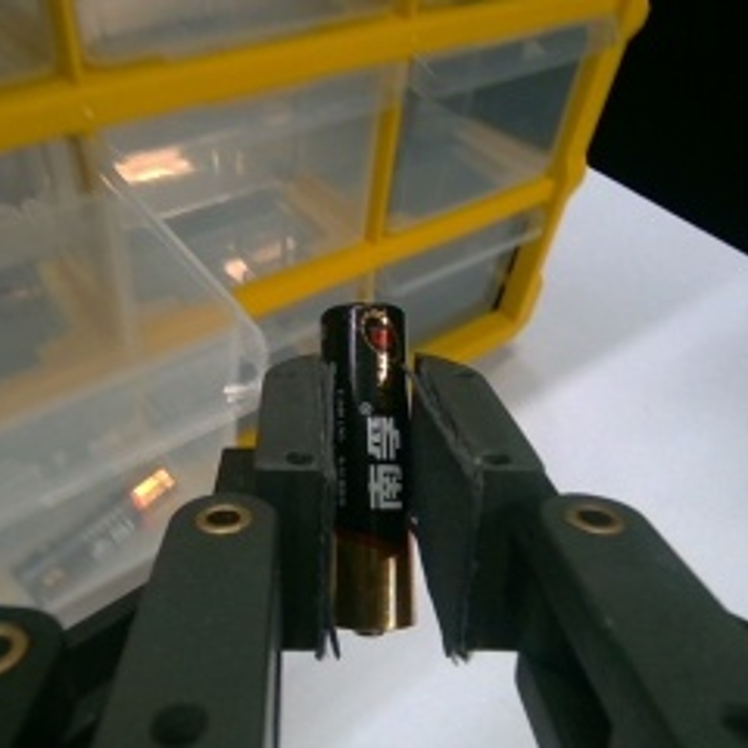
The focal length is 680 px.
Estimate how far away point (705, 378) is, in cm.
42.6
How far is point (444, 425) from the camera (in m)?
0.09
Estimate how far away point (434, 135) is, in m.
0.28
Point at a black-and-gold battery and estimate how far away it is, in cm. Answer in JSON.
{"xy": [363, 328], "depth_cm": 9.6}
